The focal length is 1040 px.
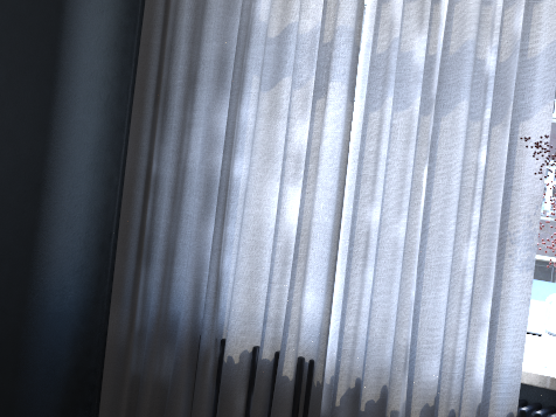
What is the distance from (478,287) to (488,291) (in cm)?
6

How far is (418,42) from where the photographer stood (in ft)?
10.6

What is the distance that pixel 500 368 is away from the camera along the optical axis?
304 cm

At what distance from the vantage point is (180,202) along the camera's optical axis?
3.79 metres

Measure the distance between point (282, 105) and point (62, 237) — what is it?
3.33 feet

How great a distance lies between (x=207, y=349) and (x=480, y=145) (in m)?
1.24

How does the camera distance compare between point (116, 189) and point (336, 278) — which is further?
point (116, 189)

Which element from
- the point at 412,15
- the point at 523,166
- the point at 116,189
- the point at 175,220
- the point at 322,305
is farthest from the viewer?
the point at 116,189

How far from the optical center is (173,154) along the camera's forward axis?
3773mm

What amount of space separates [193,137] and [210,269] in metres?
0.49

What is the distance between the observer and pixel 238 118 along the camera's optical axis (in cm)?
366

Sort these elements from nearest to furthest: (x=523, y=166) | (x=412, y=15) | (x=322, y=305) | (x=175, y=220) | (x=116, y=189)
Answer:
(x=523, y=166) < (x=412, y=15) < (x=322, y=305) < (x=175, y=220) < (x=116, y=189)

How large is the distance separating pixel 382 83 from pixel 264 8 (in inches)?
23.6

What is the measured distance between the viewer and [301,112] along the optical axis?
3505 mm

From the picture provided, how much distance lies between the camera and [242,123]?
12.0 feet

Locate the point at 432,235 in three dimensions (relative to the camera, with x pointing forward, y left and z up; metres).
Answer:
(3.16, -0.47, -0.08)

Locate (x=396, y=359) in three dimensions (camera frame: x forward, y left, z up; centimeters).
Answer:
(322, -37, -46)

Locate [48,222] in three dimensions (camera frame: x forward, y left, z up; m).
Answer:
(3.88, 0.84, -0.05)

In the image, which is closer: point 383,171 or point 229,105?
point 383,171

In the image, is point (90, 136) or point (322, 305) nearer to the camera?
point (322, 305)

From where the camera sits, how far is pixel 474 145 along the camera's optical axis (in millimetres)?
3077

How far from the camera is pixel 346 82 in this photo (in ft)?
11.2

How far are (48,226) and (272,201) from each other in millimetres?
882
